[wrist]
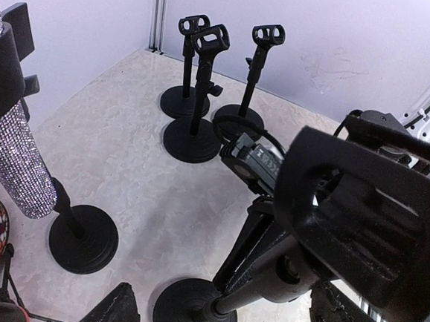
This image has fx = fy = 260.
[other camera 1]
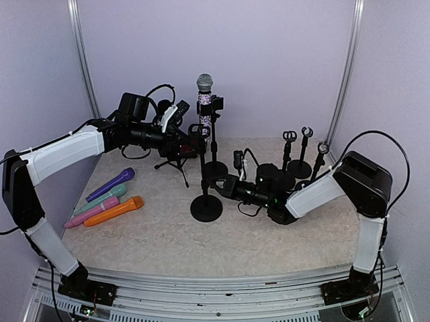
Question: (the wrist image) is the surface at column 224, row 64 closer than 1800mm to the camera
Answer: yes

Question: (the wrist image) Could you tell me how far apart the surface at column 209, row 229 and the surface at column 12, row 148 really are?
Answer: approximately 320mm

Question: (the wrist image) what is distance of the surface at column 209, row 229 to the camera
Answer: approximately 404mm

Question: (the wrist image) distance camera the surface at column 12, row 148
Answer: approximately 129mm

